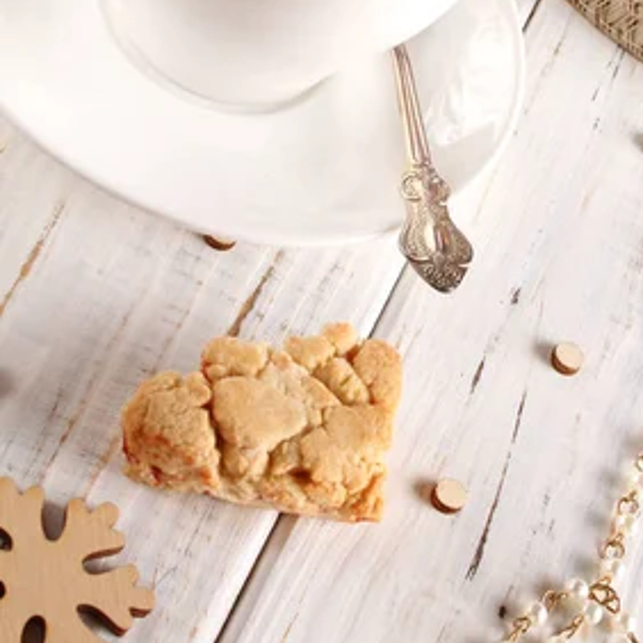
Question: Check whether the width of the cookie on table near (272, 425) is under 7 cm. Write 1 for yes and 0 for no.
Answer: 1

Question: how long is the cookie on table near (272, 425)
A rough figure will do.
Answer: 6 cm

Question: Find the distance between the cookie on table near (272, 425) and the camera. A rough figure will do.
Answer: 47 cm

Question: What's the distance from my viewpoint to the silver teaspoon? A rough figure will do.
Answer: 50 cm

